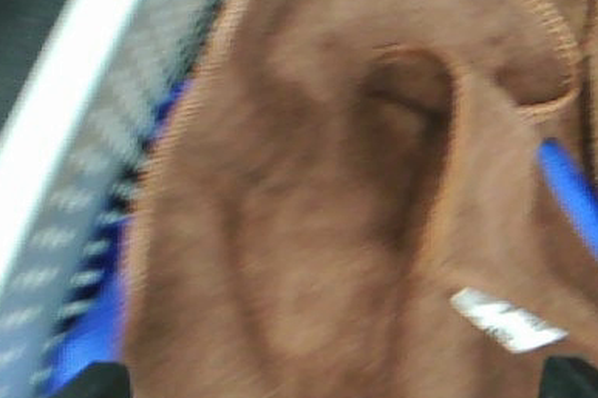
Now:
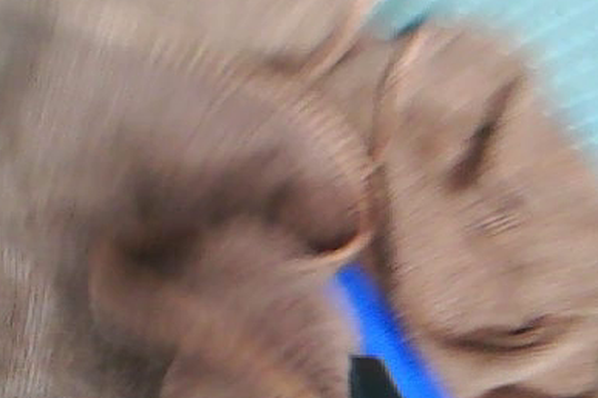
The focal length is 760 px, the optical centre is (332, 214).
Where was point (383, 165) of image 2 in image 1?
[590, 55]
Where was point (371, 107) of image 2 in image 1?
[581, 8]
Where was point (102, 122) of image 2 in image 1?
out of view
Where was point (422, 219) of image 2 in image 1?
out of view
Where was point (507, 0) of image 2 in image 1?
out of view
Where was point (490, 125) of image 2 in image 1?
out of view
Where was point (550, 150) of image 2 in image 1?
out of view
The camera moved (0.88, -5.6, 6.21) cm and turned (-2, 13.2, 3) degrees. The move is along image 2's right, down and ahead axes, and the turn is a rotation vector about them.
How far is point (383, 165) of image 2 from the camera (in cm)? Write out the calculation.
Same point in image 1: (590, 55)
Lens distortion: small
Corrected for the turn = (590, 55) rotated by (2, -13.2, -3) degrees = (398, 27)
Disparity in y = 27 - 165 = -138 px
Pixels from centre = 27 - 214 = -187 px
Depth = (focal length * move down - pixels from centre * move ahead) / disparity = (760 * (-5.6) - (-187) * 6.21) / (-138) = (-4256 - (-1161.27)) / (-138) = -3094.73 / (-138) = 22.4 cm
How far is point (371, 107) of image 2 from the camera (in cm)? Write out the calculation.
Same point in image 1: (581, 8)
Lens distortion: small
Corrected for the turn = (581, 8) rotated by (2, -13.2, -3) degrees = (388, -19)
Disparity in y = -19 - 107 = -126 px
Pixels from centre = -19 - 214 = -233 px
Depth = (focal length * move down - pixels from centre * move ahead) / disparity = (760 * (-5.6) - (-233) * 6.21) / (-126) = (-4256 - (-1446.93)) / (-126) = -2809.07 / (-126) = 22.3 cm
